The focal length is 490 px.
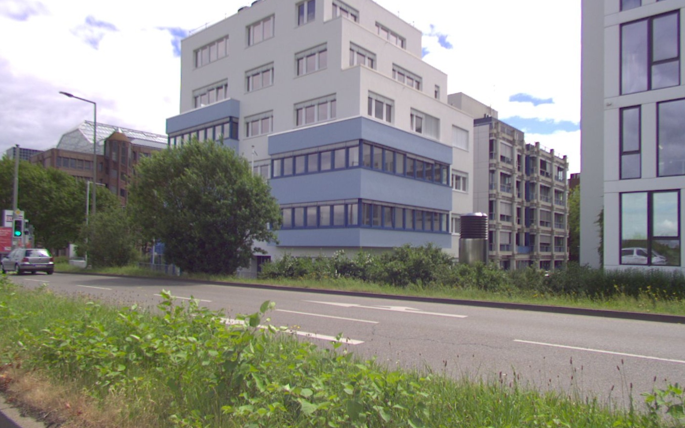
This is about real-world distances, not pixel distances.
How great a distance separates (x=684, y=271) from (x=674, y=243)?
4.94 m

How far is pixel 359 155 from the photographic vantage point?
31055mm

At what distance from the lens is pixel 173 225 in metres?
21.3

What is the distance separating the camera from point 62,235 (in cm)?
6717

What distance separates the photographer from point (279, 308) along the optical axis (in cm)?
1165

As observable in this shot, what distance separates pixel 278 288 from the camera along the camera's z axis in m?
16.5

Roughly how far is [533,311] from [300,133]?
2611cm

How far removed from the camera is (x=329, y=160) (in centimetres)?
3958

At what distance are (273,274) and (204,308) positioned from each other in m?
13.6

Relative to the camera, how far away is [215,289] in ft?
57.4

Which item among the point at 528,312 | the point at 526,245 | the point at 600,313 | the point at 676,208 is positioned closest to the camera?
the point at 600,313

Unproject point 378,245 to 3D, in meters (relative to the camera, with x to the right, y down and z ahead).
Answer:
(2.33, 2.01, 31.79)

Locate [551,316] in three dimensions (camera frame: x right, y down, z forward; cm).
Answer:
(427, 203, 988)

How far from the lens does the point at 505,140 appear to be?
60374 millimetres

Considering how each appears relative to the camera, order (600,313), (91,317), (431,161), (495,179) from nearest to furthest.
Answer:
1. (91,317)
2. (600,313)
3. (431,161)
4. (495,179)

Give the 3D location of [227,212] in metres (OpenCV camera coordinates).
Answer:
(-4.68, -0.04, 20.14)

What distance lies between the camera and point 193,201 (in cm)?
2085

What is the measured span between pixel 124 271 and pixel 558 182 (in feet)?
219

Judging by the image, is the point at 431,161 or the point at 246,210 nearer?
the point at 246,210

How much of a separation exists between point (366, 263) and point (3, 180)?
64.0m

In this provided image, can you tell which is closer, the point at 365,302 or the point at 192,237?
the point at 365,302

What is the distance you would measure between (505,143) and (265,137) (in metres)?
33.9
